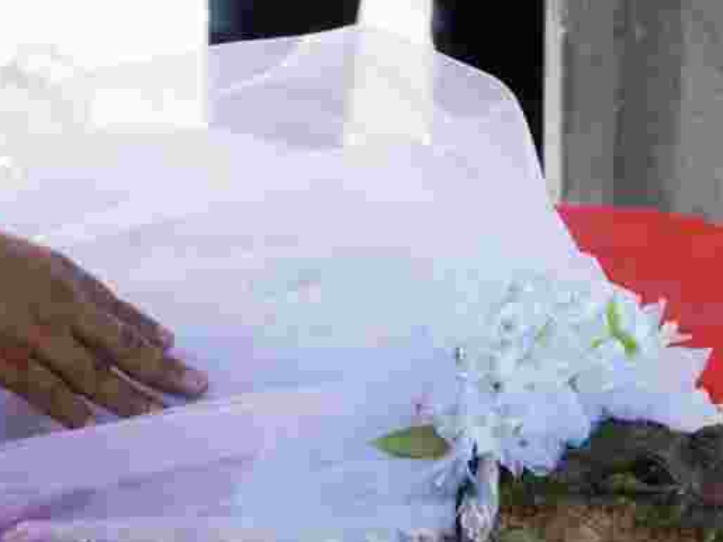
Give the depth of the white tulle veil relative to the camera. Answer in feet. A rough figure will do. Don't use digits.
five feet
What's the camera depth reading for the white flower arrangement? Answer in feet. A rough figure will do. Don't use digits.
five feet
